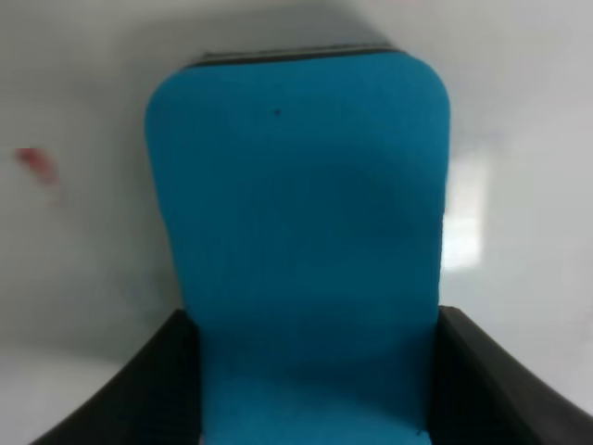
From the viewpoint of this photo, the eraser at (296, 233) is 4.3 in away.
The camera's distance to point (548, 19) comes out to 4.5 in.
The depth of point (29, 155) is 4.3 in.
Relative to the camera, point (542, 33) sits at a depth of 4.5 in.
The depth of point (199, 197) is 4.2 in.
Between point (111, 297) and point (423, 123), the one lying at greater depth is point (111, 297).
